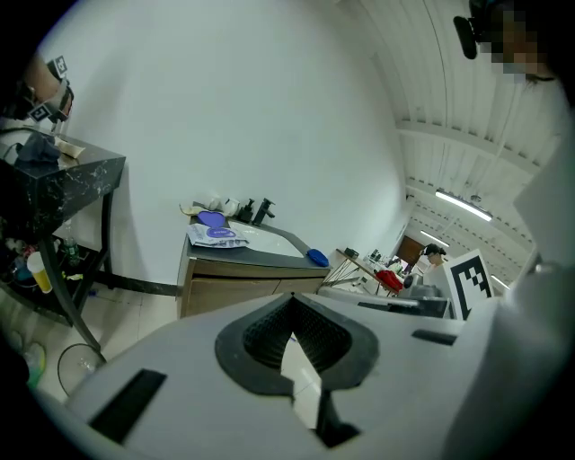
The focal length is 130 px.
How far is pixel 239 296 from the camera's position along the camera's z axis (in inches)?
19.13

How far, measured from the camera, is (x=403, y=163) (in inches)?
81.07

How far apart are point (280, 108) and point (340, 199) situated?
3.290 feet

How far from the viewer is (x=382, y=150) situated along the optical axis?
4.688 ft

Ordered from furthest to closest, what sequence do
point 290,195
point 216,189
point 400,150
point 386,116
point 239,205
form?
point 400,150
point 386,116
point 290,195
point 239,205
point 216,189

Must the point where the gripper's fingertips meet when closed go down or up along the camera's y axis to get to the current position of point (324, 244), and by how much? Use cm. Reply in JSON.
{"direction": "down", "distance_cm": 14.4}

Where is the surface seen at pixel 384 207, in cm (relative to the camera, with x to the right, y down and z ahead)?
(175.7, -39.1, 218.6)

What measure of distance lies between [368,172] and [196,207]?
1767 mm

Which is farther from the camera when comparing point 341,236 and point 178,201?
point 341,236

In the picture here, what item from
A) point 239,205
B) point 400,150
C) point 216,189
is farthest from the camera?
point 400,150

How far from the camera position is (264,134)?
69.6 centimetres

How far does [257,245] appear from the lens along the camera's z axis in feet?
2.029

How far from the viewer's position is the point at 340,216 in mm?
1502

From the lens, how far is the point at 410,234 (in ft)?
12.440

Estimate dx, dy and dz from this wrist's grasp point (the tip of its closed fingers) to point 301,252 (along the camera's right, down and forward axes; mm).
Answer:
(73, 104, 741)

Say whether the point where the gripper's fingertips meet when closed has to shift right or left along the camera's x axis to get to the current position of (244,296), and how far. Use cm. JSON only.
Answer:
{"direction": "left", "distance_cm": 18.5}

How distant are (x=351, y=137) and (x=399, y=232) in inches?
165.06

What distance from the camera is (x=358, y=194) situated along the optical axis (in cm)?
150.7

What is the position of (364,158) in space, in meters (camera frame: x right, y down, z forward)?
(0.835, -0.772, 1.290)

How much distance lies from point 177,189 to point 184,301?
553mm

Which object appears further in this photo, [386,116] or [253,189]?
[386,116]

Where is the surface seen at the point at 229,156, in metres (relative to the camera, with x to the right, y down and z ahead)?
(-0.322, -0.391, 0.656)

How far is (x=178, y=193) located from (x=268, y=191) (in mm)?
536

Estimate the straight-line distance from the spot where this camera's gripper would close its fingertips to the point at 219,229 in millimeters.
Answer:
443

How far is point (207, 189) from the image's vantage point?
0.670 metres

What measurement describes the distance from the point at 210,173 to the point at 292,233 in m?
0.782

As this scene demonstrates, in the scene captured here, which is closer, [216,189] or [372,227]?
[216,189]
